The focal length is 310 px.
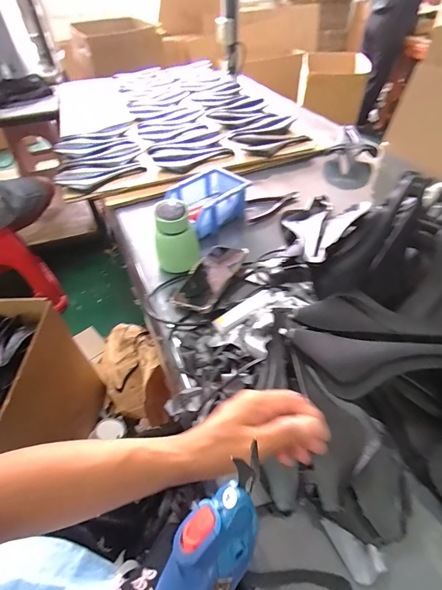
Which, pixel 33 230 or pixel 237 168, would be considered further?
pixel 33 230

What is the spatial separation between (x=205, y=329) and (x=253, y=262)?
16.6cm

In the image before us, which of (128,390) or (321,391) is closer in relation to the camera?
(321,391)

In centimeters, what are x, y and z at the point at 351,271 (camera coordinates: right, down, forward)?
(19.3, -3.5, 46.5)

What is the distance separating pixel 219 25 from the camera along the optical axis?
1576mm

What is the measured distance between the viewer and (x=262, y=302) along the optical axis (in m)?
0.52

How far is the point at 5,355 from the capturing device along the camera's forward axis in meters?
0.83

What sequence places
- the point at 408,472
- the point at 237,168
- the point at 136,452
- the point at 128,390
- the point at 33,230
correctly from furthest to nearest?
the point at 33,230 > the point at 128,390 > the point at 237,168 > the point at 408,472 > the point at 136,452

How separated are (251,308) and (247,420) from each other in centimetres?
26.1

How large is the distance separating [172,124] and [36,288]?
1.08 metres

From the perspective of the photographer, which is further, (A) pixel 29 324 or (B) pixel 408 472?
(A) pixel 29 324

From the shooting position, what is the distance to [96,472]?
27.3cm

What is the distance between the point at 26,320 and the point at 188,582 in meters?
1.00

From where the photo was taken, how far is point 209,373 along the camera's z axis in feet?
1.47

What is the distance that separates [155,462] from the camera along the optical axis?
26.8cm

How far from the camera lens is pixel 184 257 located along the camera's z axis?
2.015ft

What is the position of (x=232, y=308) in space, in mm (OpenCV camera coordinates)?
(19, 22, 523)

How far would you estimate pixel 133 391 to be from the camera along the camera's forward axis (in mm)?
1182

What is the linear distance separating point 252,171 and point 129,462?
0.83 m

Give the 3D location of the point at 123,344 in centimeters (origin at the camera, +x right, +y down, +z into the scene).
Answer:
(-37.5, 19.0, 120.8)

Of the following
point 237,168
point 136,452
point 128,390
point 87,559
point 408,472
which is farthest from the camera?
point 128,390

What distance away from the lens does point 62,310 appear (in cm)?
171.7

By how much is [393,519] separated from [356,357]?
168 mm
